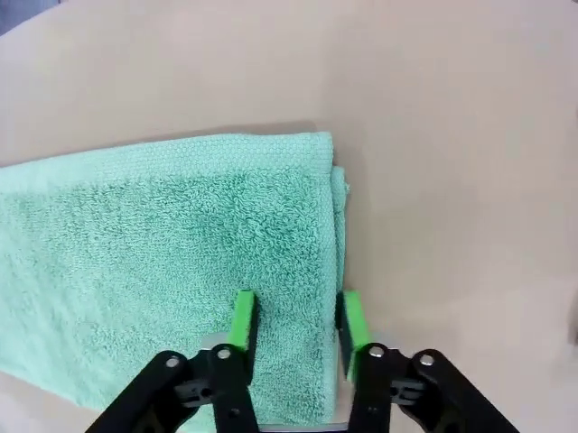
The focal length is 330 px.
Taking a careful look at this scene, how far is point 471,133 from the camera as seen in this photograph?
128mm

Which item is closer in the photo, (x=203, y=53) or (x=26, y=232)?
(x=203, y=53)

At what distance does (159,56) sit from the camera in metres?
0.131

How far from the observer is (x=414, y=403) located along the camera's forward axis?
0.090 m

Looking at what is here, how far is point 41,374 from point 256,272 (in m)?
0.222

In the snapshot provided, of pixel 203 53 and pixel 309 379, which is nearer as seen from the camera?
pixel 203 53

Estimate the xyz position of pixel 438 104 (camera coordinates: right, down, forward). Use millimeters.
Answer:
(64, -52, 126)

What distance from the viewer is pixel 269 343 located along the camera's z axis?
0.147 m

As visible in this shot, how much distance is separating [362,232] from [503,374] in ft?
0.452

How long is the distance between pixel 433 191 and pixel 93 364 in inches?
9.06

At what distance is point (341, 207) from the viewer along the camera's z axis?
0.139 meters

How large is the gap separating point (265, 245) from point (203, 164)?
0.045 meters

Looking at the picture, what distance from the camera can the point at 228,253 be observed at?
0.147m

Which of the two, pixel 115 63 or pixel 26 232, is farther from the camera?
pixel 26 232

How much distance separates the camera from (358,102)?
130 millimetres

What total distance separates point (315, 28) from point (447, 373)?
0.460 ft

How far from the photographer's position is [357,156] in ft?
0.446

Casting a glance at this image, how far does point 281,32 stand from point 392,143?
68 mm

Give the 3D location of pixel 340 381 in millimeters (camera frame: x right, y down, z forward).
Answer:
(26, 82, 157)

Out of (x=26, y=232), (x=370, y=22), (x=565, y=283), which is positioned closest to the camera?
(x=370, y=22)

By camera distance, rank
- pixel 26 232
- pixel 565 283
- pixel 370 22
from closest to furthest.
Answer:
pixel 370 22
pixel 565 283
pixel 26 232

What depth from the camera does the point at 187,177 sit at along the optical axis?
0.459 feet

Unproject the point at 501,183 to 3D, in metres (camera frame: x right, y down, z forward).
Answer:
(0.100, -0.019, 0.132)
